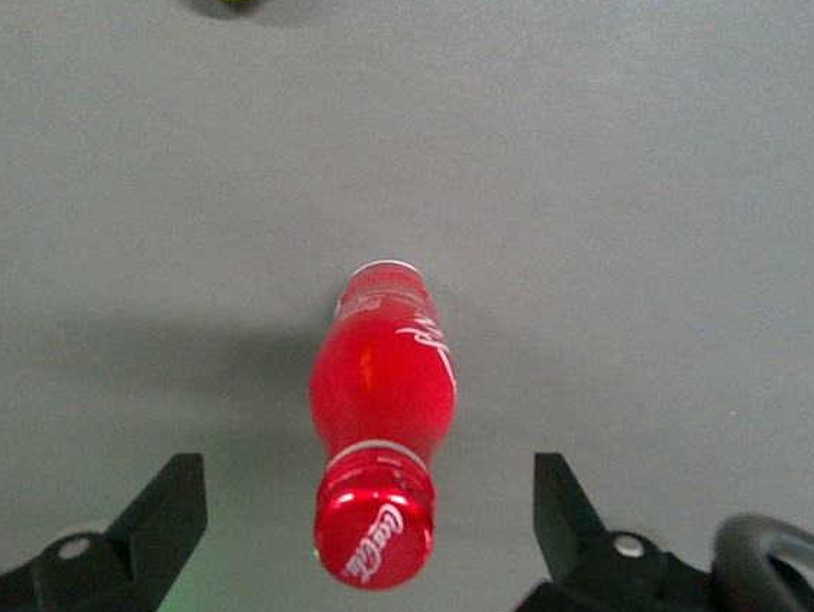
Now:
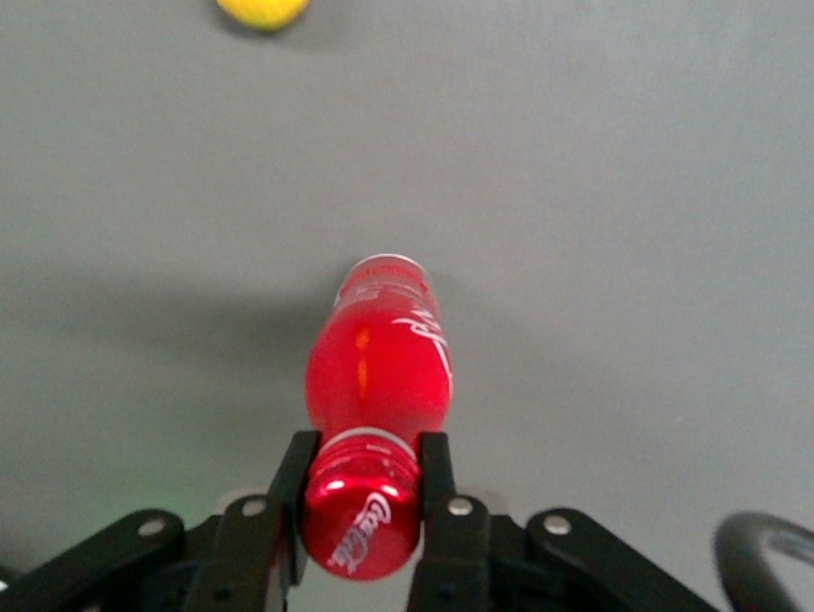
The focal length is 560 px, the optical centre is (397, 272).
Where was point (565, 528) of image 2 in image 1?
on the gripper
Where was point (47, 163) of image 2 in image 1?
[11, 169]
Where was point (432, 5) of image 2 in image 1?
out of view
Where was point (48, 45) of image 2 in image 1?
[3, 40]
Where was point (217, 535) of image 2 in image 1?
on the gripper
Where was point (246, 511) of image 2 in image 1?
on the gripper
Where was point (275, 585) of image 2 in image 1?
on the gripper
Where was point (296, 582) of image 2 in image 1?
on the gripper
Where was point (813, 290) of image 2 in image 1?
out of view
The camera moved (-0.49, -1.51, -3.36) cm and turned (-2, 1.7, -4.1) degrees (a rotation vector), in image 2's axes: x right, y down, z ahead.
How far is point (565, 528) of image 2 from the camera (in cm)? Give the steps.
Same point in image 1: it moves with the camera, so can't triangulate
Depth by eye ≈ 10.0 cm
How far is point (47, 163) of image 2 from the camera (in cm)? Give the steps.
Same point in image 1: (11, 169)
Lens distortion: small
Without the rotation = (11, 169) rotated by (2, -1.7, 4.1) degrees = (-8, 117)
Disparity in x = -8 - 47 = -55 px
Pixels from centre = -8 - 397 = -405 px
Depth = (focal length * move right - pixels from centre * move ahead) / disparity = (560 * (-0.49) - (-405) * (-3.36)) / (-55) = (-274.4 - 1360.8) / (-55) = -1635.2 / (-55) = 29.7 cm
